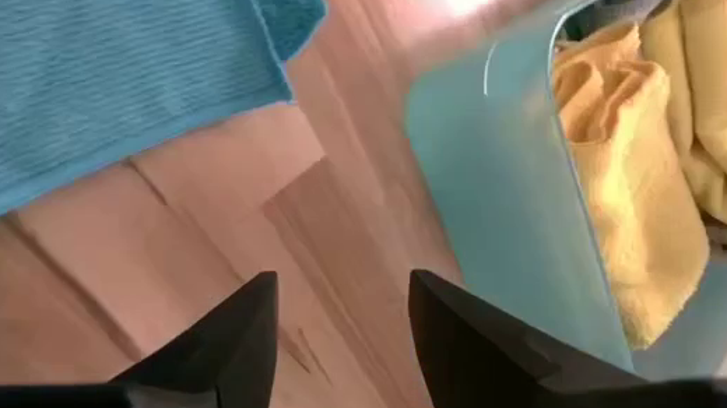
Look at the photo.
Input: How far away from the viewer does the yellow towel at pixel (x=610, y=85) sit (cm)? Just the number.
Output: 19.8
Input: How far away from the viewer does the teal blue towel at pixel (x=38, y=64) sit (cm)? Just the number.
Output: 12.0
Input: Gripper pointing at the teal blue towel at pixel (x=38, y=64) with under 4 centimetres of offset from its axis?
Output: no
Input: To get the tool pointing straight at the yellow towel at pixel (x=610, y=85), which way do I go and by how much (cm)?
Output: right: 12.4, up: 3.9
